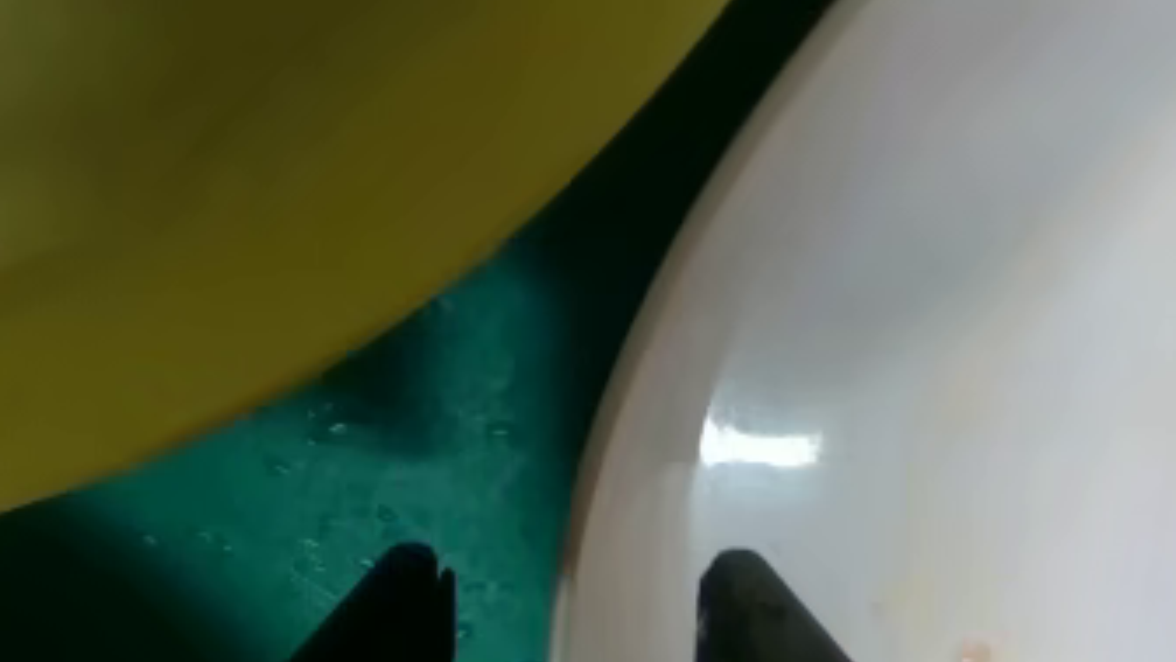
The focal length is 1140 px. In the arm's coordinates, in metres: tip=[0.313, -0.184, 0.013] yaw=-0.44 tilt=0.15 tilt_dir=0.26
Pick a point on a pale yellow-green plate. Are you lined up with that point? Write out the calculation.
Pale yellow-green plate: pixel (82, 22)
Where the gripper would land: (553, 518)
Error right in the picture: about -0.038 m
Error up in the picture: about 0.045 m
Picture right, in the arm's axes = (cos(yaw), sin(yaw)) = (cos(-0.44), sin(-0.44)) = (0.905, -0.426)
Picture up, in the arm's axes = (-sin(yaw), cos(yaw)) = (0.426, 0.905)
Move = error right * picture right + error up * picture up = -0.038 * (0.905, -0.426) + 0.045 * (0.426, 0.905) = (-0.015, 0.057) m
Target = tip + move = (0.313, -0.184) + (-0.015, 0.057) = (0.298, -0.127) m
Distance to move = sqrt((-0.015)^2 + 0.057^2) = 0.059 m
Lined up (within 0.02 m)? 0.059 >= 0.02, so no
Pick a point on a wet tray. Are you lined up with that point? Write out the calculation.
Wet tray: pixel (327, 513)
Where the gripper would land: (553, 518)
Error right in the picture: about -0.022 m
Error up in the picture: about -0.004 m
Picture right, in the arm's axes = (cos(yaw), sin(yaw)) = (cos(-0.44), sin(-0.44)) = (0.905, -0.426)
Picture up, in the arm's axes = (-sin(yaw), cos(yaw)) = (0.426, 0.905)
Move = error right * picture right + error up * picture up = -0.022 * (0.905, -0.426) + (-0.004) * (0.426, 0.905) = (-0.022, 0.006) m
Target = tip + move = (0.313, -0.184) + (-0.022, 0.006) = (0.291, -0.178) m
Distance to move = sqrt((-0.022)^2 + 0.006^2) = 0.023 m
Lined up (within 0.02 m)? 0.023 >= 0.02, so no
